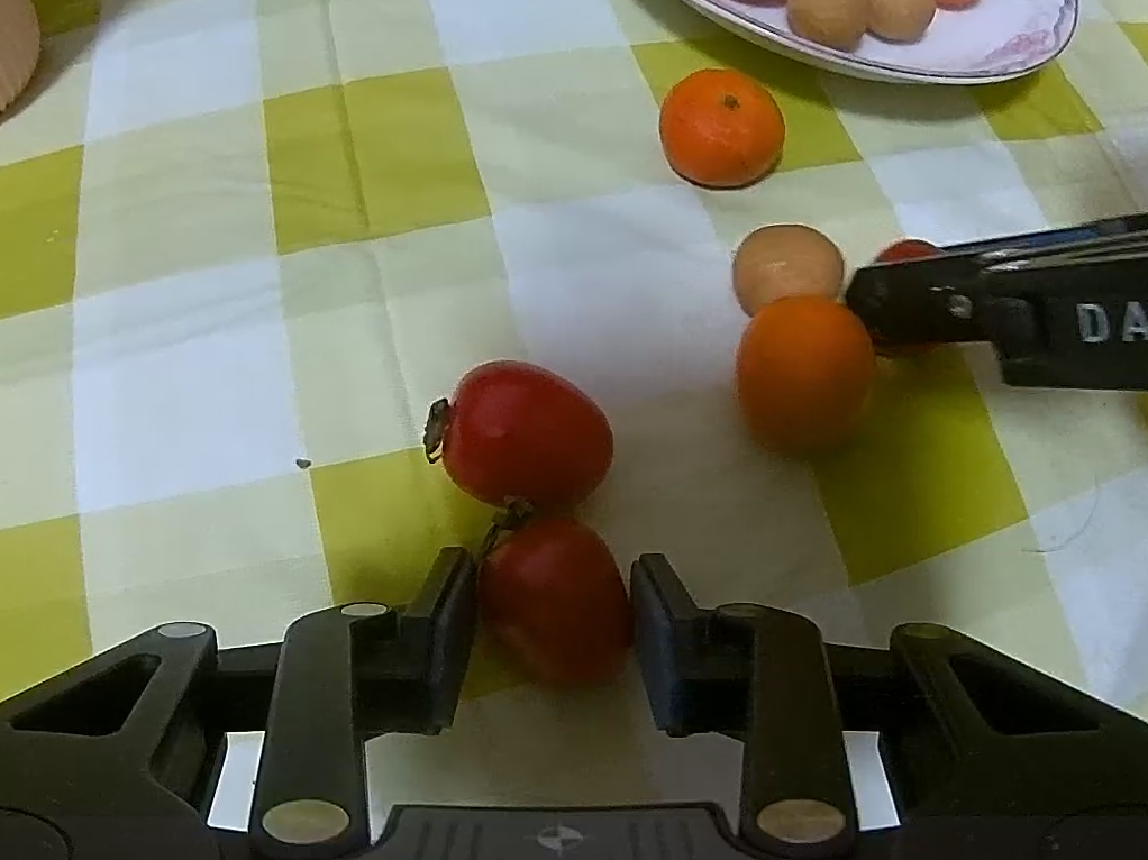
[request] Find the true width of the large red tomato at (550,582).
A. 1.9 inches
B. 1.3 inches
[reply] B
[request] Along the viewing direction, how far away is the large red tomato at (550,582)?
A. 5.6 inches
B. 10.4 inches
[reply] A
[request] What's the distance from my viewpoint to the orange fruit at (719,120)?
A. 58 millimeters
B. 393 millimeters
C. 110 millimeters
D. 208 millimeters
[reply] D
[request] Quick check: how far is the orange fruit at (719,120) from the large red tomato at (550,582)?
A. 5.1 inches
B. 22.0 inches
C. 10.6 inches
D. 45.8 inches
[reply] A
